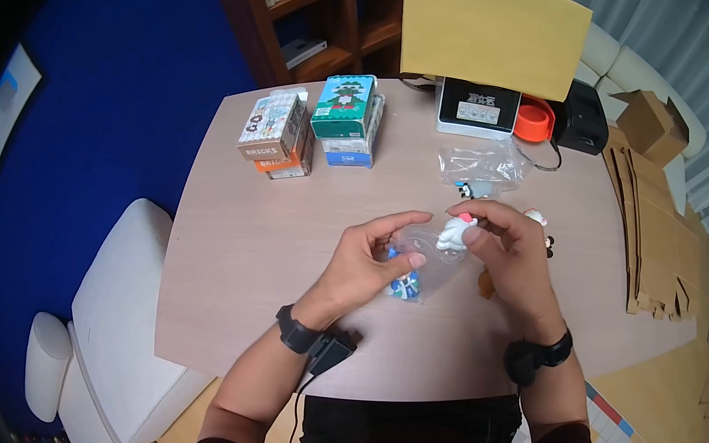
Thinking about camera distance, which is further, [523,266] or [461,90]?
[461,90]

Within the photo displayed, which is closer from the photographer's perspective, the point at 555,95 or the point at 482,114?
the point at 555,95

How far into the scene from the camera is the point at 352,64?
1.101 m

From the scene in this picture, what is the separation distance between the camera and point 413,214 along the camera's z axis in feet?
1.038

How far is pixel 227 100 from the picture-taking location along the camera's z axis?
62.2 cm

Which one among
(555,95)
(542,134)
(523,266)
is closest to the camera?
(523,266)

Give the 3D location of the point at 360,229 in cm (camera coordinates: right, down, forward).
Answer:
(0.6, 0.9, 30.5)

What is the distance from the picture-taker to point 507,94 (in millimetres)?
401

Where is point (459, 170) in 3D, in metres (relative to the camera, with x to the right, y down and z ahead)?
(0.175, -0.090, 0.440)

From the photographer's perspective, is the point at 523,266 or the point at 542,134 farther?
the point at 542,134

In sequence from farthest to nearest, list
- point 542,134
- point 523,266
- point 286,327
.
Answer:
point 542,134
point 286,327
point 523,266

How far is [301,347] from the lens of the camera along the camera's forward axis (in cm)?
30.7

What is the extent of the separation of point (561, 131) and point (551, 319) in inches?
17.01

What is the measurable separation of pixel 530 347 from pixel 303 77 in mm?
1192

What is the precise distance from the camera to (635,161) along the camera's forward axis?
36.5 centimetres

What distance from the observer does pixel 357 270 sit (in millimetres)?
292

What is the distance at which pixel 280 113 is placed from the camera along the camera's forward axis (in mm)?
405

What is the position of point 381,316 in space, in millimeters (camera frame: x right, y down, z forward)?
(38, 139, 388)

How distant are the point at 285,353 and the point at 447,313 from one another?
0.770 feet

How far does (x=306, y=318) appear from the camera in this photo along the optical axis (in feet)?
0.984

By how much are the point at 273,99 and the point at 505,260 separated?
419mm

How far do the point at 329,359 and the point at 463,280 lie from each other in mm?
234

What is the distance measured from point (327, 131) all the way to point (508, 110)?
329 mm
